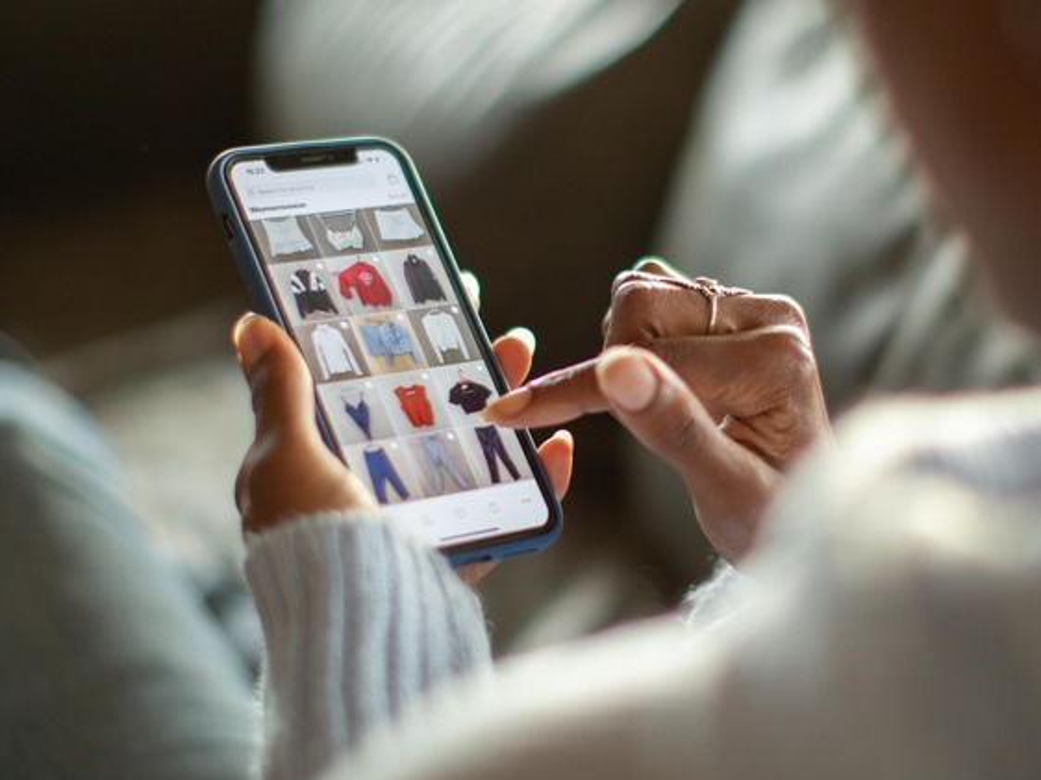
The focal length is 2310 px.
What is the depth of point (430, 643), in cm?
56.9
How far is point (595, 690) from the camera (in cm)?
46.5
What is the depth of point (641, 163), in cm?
96.1
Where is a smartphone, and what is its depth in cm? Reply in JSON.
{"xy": [386, 338], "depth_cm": 69.9}
